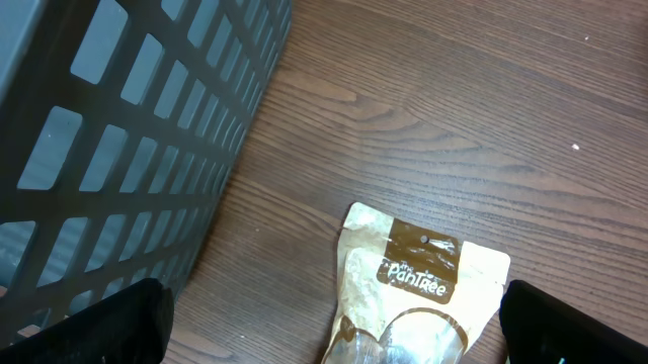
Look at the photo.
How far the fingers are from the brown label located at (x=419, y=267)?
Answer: about 22.8 centimeters
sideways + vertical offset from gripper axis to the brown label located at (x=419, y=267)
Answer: right 8.7 centimeters, then down 13.0 centimeters
